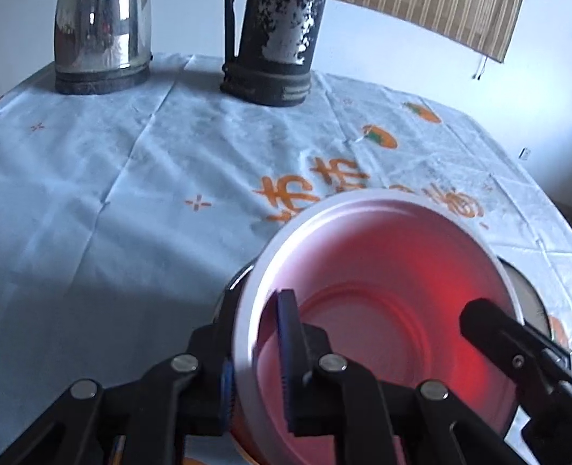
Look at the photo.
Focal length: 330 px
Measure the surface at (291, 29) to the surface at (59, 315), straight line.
396mm.
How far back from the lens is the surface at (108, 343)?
161mm.
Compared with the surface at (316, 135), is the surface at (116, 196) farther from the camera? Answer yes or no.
No.
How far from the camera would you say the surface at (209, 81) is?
462mm.
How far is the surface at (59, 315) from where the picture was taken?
162mm.
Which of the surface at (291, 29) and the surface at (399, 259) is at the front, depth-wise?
The surface at (399, 259).
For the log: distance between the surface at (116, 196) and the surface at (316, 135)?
246mm.
